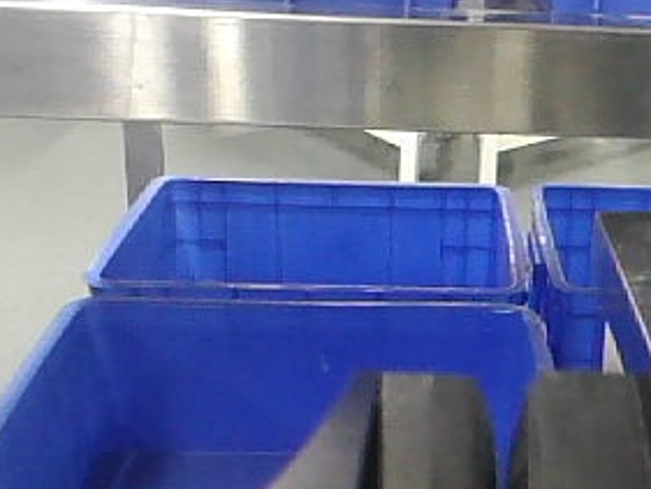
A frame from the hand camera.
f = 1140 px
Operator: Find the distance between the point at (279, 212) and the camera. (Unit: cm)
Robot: The point at (279, 212) appears at a camera distance of 131.4 centimeters.
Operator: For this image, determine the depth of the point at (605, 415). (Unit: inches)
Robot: The estimated depth of the point at (605, 415) from the camera is 4.1 inches.
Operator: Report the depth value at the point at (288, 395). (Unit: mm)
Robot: The distance from the camera to the point at (288, 395) is 1058 millimeters.
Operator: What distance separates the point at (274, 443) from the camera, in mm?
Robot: The camera is separated from the point at (274, 443) by 1072 millimeters.
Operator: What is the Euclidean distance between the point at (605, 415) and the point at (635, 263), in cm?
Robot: A string stretched from the point at (605, 415) to the point at (635, 263) would measure 45.6 centimeters.
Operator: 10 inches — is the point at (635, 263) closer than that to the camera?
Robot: no
